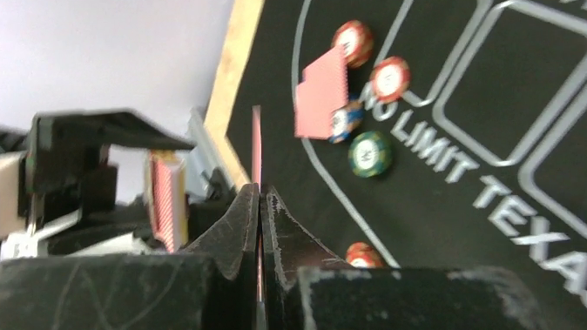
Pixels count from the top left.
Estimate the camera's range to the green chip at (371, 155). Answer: I'd say 33.6 centimetres.
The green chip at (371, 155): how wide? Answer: About 4.0 centimetres, judging by the image.
